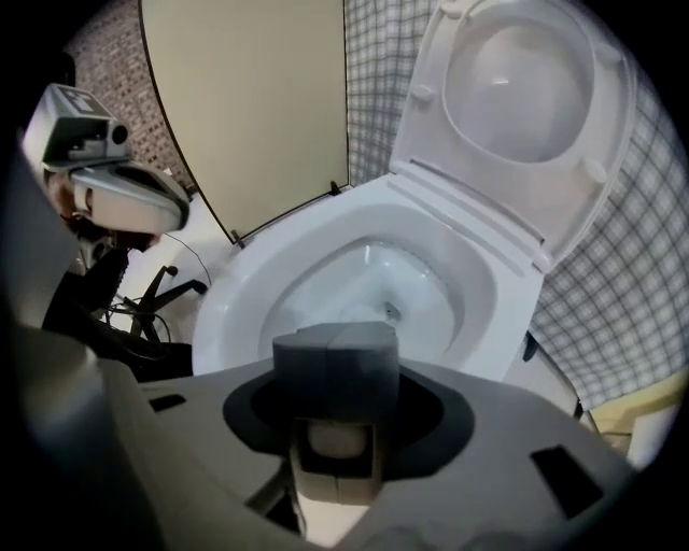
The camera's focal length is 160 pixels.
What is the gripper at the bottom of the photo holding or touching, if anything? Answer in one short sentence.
It doesn't appear to be holding anything, though its tip blocks part of the view.
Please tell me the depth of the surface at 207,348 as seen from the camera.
Approximately 0.140 metres.
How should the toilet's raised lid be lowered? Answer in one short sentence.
Hold it by its edge and lower it slowly so it doesn't slam.
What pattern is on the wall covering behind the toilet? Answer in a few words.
A grey and white checked pattern
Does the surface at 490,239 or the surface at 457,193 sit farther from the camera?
The surface at 457,193.
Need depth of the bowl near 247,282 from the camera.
Approximately 0.191 metres.
